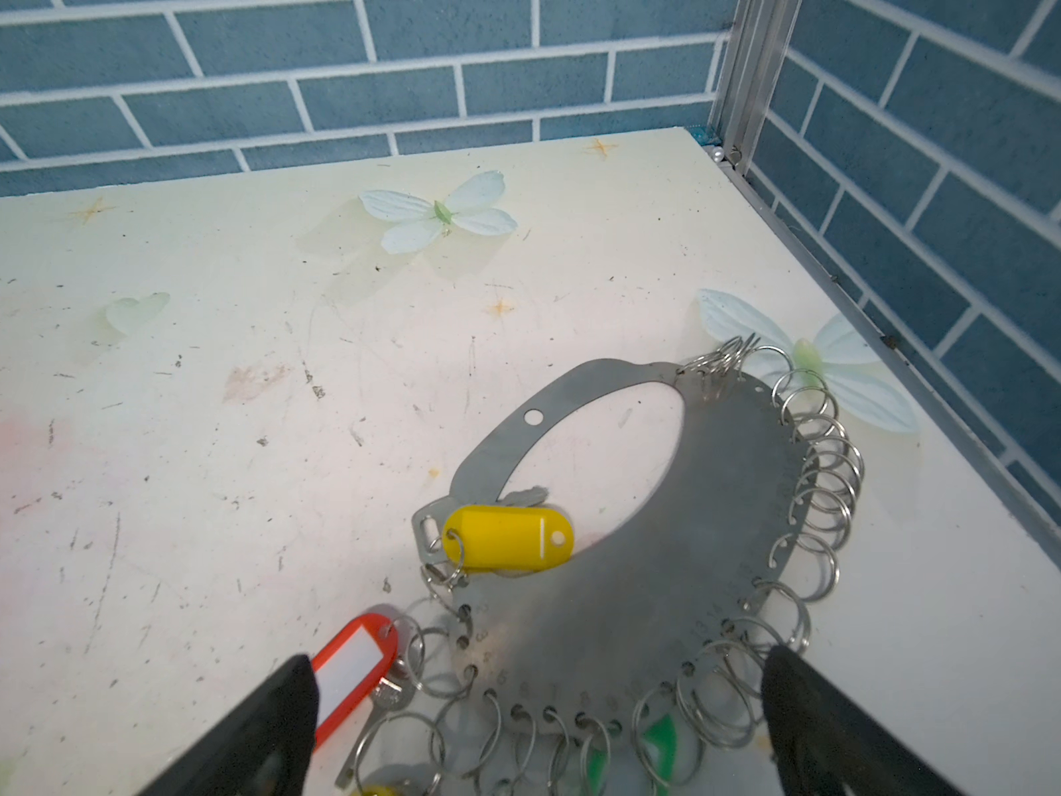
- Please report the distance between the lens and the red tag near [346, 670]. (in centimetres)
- 8.5 cm
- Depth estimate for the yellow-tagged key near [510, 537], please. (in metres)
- 0.166 m
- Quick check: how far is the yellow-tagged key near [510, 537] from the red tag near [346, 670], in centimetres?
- 8.5 cm
